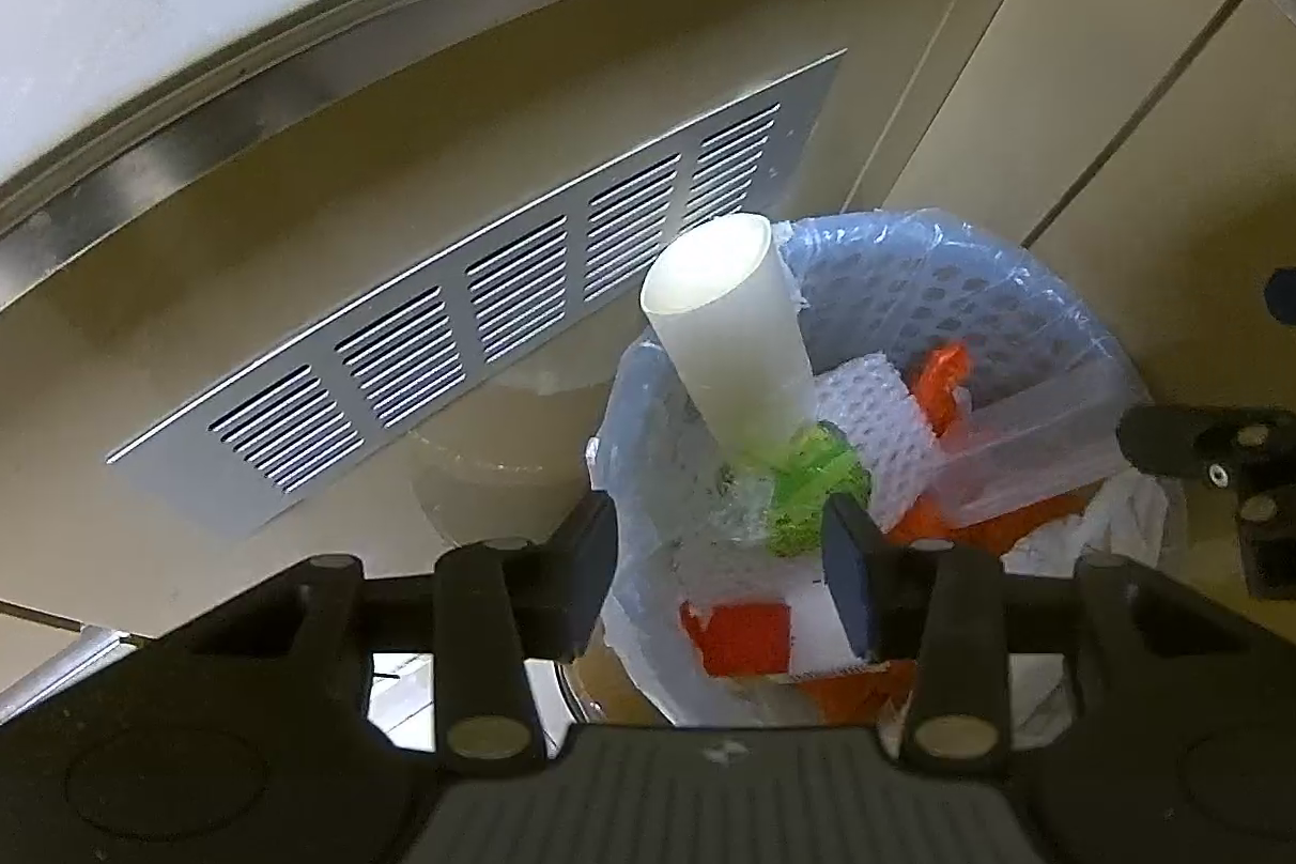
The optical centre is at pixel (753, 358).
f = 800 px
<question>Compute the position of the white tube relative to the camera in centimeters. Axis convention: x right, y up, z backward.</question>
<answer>0.4, -0.5, -26.8</answer>
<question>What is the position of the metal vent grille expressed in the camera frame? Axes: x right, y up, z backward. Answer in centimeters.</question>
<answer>-6.9, 0.5, -23.2</answer>
